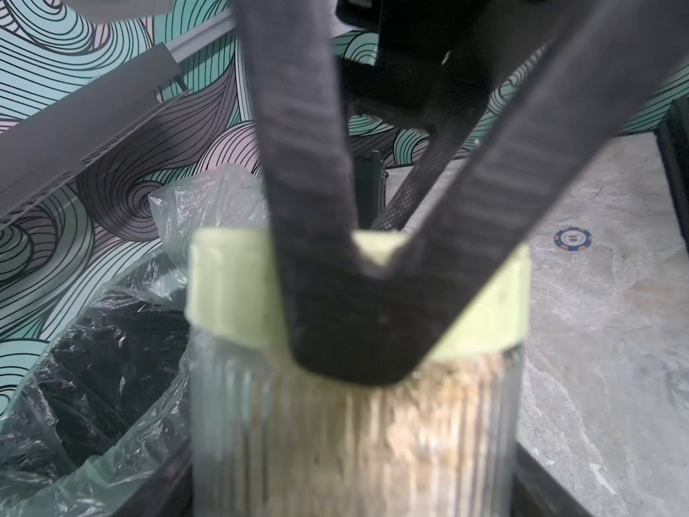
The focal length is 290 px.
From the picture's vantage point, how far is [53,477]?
198 millimetres

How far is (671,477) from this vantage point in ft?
0.77

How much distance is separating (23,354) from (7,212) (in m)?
0.24

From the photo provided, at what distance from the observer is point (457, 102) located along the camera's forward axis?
0.11 metres

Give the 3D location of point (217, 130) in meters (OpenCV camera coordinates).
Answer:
(-0.270, -0.255, 0.623)

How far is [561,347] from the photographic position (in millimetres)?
325

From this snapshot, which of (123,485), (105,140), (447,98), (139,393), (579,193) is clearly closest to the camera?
(447,98)

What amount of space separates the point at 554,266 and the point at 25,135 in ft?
2.04

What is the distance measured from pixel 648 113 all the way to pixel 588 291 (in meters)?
0.40

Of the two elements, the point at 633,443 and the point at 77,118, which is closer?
the point at 633,443

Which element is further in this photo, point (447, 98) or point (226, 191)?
point (226, 191)

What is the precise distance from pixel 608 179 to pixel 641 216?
0.273ft

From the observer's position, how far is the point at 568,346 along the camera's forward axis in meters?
0.32

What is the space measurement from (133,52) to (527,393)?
29.23 inches

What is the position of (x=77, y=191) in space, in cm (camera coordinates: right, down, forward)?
(-41.1, -9.6, 44.7)

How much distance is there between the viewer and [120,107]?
1.174 ft

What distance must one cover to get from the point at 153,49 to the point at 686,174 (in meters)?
0.74

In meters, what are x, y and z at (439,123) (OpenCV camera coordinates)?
(0.036, -0.048, 0.111)

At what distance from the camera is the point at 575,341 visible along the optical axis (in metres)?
0.32

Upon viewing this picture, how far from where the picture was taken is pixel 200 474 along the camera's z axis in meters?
0.07

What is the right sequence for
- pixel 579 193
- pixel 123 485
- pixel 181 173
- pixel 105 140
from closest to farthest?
1. pixel 123 485
2. pixel 105 140
3. pixel 579 193
4. pixel 181 173

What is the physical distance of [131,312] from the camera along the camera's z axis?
0.30 metres
